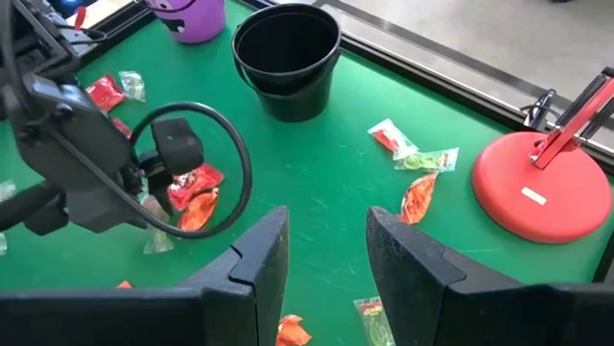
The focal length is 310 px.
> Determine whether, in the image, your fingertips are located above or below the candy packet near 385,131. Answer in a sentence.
The fingertips appear below the candy packet near 385,131 in the image.
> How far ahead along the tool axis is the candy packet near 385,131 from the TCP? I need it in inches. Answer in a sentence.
Ignoring sideways offset, the candy packet near 385,131 is ahead of the fingertips along the approach axis by 14.0 inches.
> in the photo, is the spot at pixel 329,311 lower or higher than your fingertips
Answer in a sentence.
The spot at pixel 329,311 is lower in the photo.
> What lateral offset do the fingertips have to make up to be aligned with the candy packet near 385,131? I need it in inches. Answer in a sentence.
The lateral offset of the candy packet near 385,131 from the gripper fingertips is 4.1 inches right.
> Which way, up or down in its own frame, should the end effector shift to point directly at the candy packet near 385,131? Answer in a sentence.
In the end effector's frame, the vertical direction toward the candy packet near 385,131 is down.
